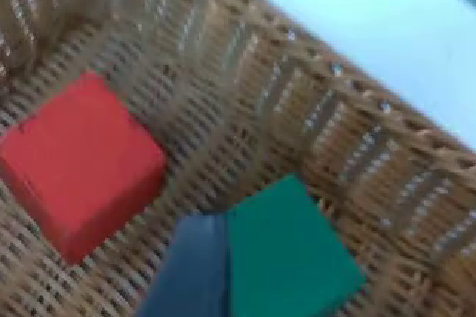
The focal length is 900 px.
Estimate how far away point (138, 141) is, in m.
0.354
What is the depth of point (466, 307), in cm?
38.2
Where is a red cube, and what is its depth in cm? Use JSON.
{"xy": [82, 165], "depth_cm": 34.7}
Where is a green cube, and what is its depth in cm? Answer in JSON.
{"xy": [295, 273], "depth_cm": 33.5}
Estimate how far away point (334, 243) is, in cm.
34.2
